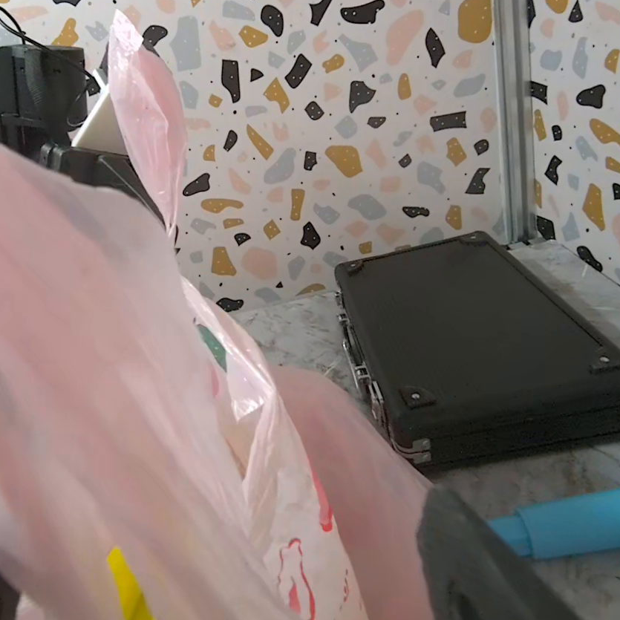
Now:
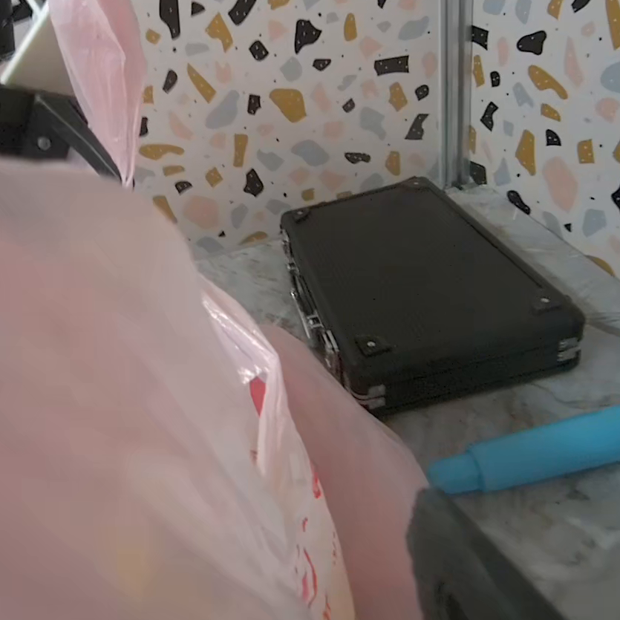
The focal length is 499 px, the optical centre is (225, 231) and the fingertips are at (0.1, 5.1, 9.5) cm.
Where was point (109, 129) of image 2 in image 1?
[156, 184]
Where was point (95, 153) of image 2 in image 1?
[145, 204]
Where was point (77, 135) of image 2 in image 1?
[131, 189]
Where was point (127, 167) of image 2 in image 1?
[170, 216]
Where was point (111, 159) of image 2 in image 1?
[158, 209]
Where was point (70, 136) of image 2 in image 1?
[125, 190]
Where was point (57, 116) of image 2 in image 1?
[115, 174]
